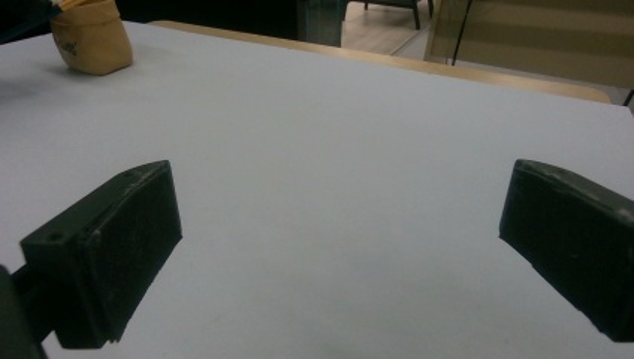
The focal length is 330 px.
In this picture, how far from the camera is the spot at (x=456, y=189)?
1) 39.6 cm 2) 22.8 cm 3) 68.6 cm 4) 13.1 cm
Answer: 2
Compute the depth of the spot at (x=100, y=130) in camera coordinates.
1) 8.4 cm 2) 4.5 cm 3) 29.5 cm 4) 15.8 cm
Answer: 3
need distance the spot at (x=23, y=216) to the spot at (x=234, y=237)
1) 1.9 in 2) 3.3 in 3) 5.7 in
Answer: 3
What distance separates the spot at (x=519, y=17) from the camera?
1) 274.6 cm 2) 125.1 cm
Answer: 2
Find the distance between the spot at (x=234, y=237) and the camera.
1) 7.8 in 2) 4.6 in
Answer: 1
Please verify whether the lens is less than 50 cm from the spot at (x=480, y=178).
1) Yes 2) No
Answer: 1
